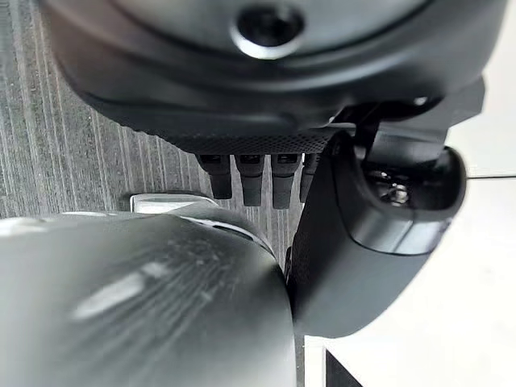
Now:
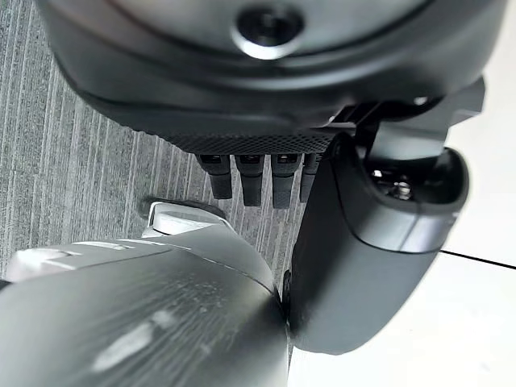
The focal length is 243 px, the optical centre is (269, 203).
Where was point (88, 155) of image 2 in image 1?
[51, 164]
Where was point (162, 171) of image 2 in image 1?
[134, 165]
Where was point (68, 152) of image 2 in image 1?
[31, 165]
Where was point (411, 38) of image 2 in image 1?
on the gripper
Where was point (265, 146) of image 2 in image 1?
on the gripper
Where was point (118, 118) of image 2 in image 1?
on the gripper
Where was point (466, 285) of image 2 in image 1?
hidden
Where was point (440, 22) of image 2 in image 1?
on the gripper
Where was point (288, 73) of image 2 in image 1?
on the gripper
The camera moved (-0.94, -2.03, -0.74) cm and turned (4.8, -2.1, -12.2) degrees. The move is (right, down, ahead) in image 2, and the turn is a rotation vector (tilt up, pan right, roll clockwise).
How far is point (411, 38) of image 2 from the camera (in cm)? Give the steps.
Match in image 1: it moves with the camera, so can't triangulate
Depth ≈ 4.2 cm
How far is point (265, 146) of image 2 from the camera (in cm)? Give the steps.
Match in image 1: it moves with the camera, so can't triangulate
Depth ≈ 9.9 cm
